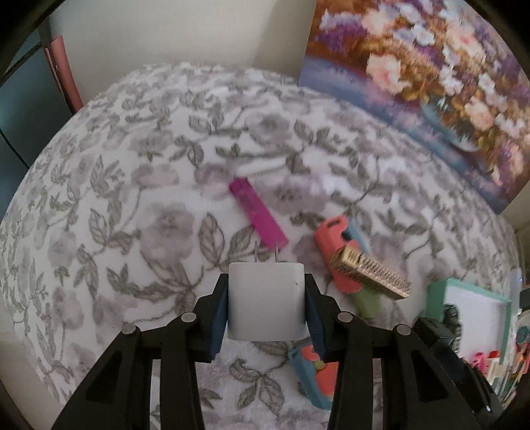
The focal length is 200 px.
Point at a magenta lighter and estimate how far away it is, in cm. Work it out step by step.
Position in the image: (258, 214)
Edge pixels: (234, 179), (280, 249)
Apparent size = sqrt((280 - 234)^2 + (249 - 179)^2) = 84 px
Actual size: about 8.3 cm
Depth = focal length * actual size / apparent size = 200 * 8.3 / 84 = 19.8 cm
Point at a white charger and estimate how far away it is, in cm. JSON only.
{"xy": [265, 293], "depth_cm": 9.9}
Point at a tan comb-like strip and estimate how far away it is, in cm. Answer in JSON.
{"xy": [348, 260], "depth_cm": 14.2}
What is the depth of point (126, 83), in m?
0.33
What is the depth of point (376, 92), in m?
0.27
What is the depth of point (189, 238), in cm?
18.4
